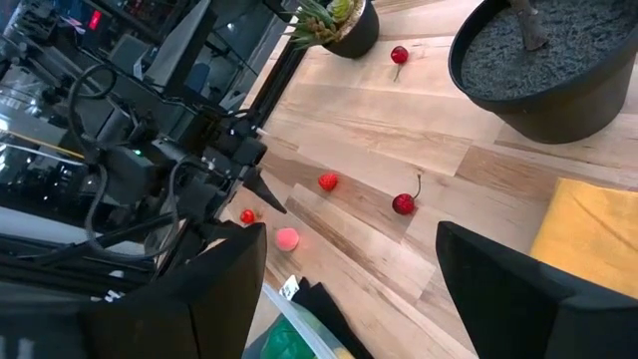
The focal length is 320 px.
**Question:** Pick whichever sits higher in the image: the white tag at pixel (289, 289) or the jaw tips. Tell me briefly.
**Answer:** In the image, the jaw tips appear higher than the white tag at pixel (289, 289).

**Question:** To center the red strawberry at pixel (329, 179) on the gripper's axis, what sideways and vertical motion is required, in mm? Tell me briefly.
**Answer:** Shift 7 millimeters left and 100 millimeters down.

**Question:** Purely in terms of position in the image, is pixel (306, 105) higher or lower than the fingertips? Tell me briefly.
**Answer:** Pixel (306, 105) is higher in the image.

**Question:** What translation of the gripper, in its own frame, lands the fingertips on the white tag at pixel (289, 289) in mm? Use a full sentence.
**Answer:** The white tag at pixel (289, 289) is 59 millimeters left, 227 millimeters down and 250 millimeters forward.

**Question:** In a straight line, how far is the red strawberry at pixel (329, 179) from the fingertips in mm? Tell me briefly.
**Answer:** 338 millimeters, roughly.

